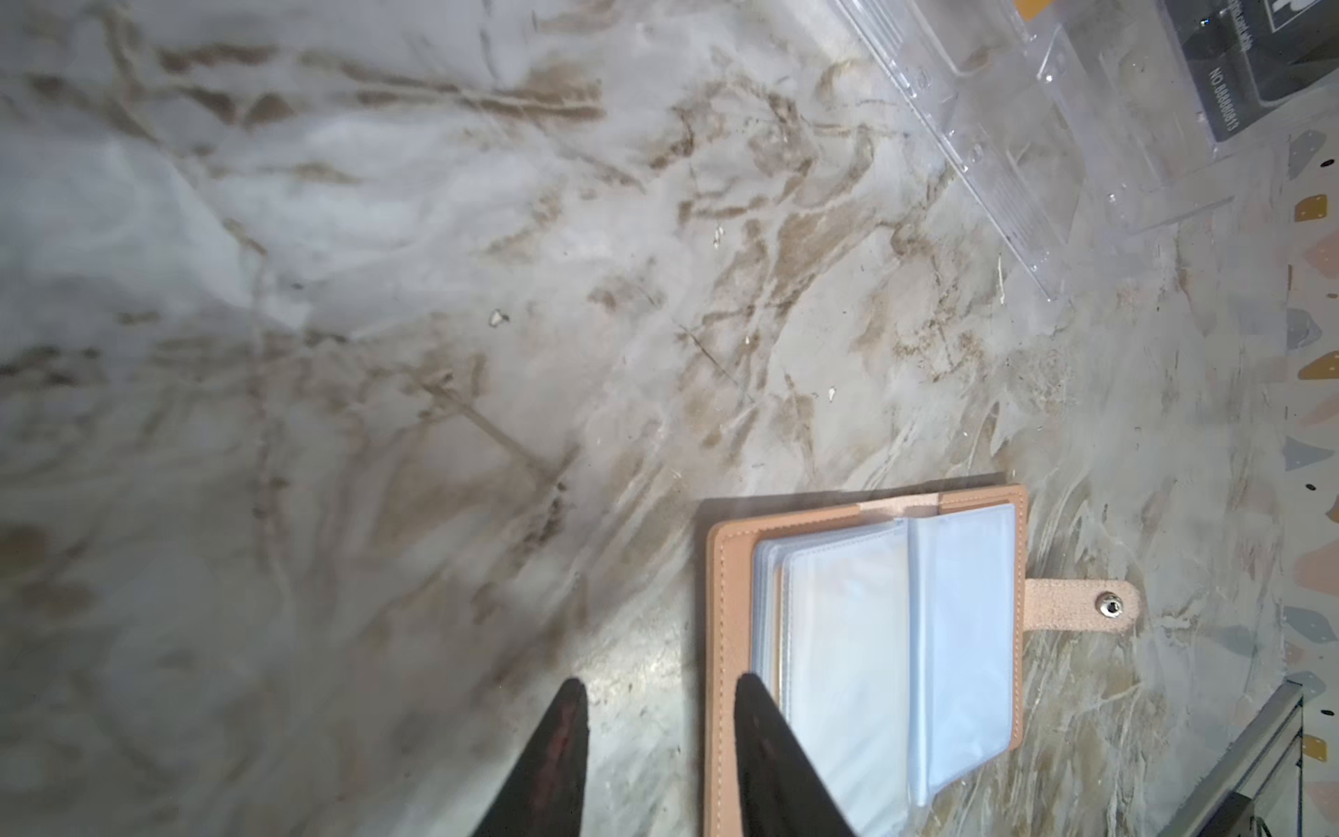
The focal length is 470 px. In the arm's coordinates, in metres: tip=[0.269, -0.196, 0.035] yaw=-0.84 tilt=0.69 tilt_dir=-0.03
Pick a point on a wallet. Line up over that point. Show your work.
Wallet: at (932, 614)
Going straight down, the gripper lands at: (615, 656)
Gap right in the picture ≈ 0.115 m
Gap up in the picture ≈ -0.008 m (measured parallel to the ground, though from here the point appears above the landing spot)
Picture right, in the arm's axes = (cos(yaw), sin(yaw)) = (cos(-0.84), sin(-0.84)) = (0.667, -0.745)
Picture up, in the arm's axes = (-sin(yaw), cos(yaw)) = (0.745, 0.667)
Move = gap right · picture right + gap up · picture up = 0.115 · (0.667, -0.745) + (-0.008) · (0.745, 0.667) = (0.071, -0.091) m
New position = tip + move = (0.269, -0.196) + (0.071, -0.091) = (0.340, -0.287) m
Distance to move = √(0.071² + (-0.091)²) = 0.115 m
Lined up before the move (within 0.02 m)? 0.115 ≥ 0.02, so no
